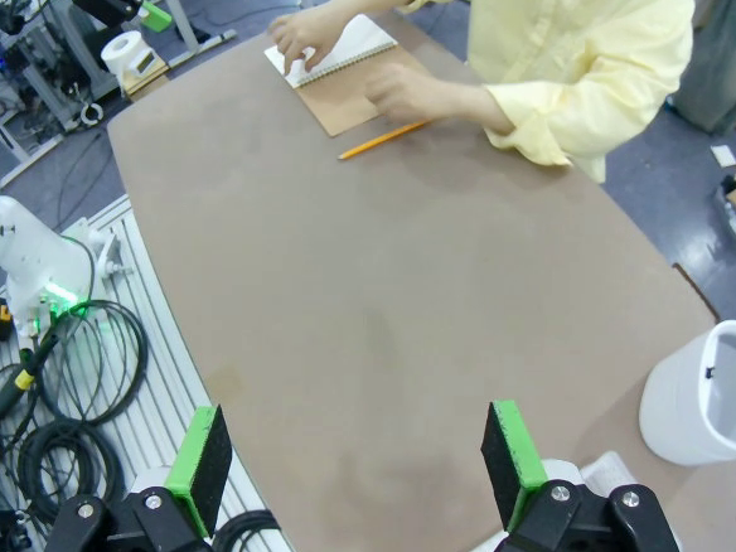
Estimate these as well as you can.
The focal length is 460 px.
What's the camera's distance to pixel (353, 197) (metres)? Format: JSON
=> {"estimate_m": 0.622}
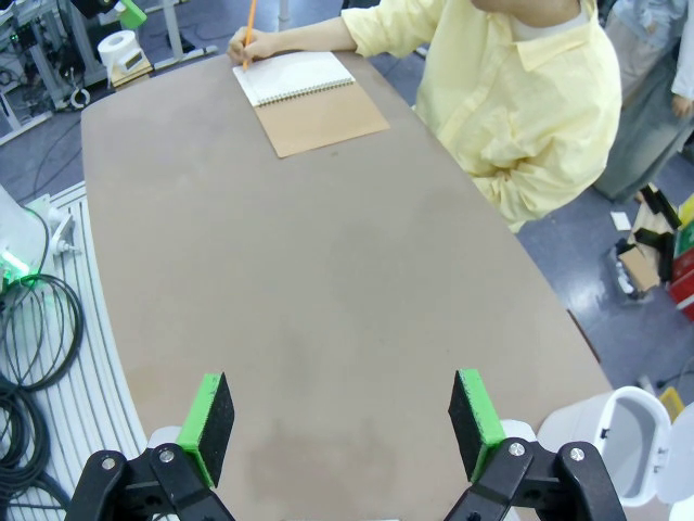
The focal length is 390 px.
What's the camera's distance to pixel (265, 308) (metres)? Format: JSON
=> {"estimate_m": 0.496}
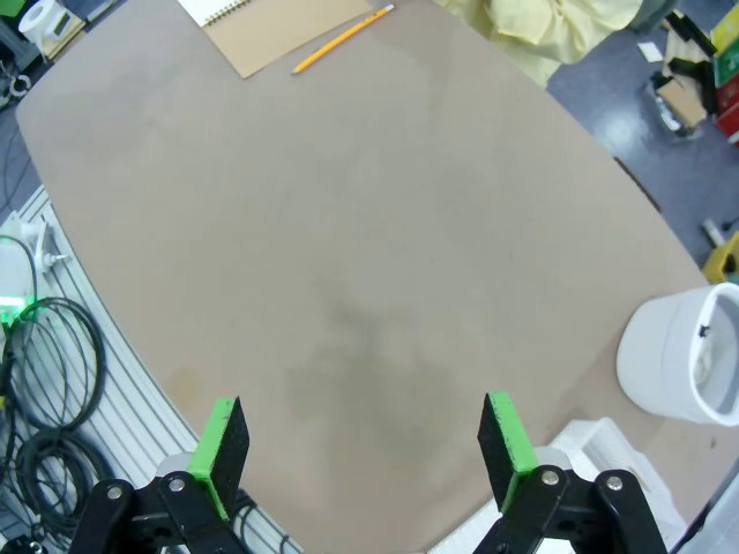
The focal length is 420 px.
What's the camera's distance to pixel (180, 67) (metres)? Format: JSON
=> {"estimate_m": 0.488}
